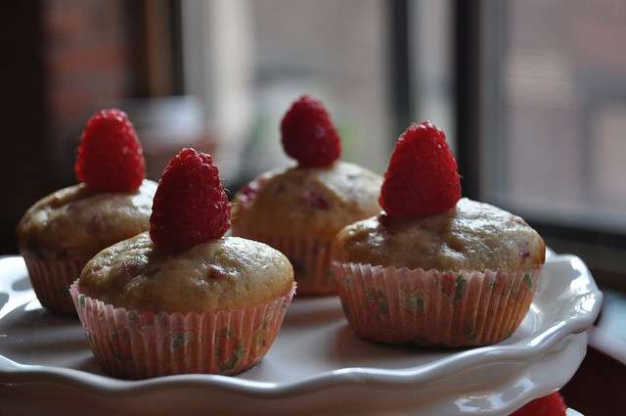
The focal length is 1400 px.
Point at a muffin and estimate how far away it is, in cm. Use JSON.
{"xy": [184, 286], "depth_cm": 31.6}
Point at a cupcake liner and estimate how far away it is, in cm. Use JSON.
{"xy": [179, 337], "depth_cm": 31.6}
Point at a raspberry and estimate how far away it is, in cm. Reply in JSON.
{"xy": [189, 204], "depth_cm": 32.0}
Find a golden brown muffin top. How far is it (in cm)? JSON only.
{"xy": [186, 275], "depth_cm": 31.8}
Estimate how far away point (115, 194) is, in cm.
37.7
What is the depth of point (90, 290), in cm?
32.4
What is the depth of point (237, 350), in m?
0.324
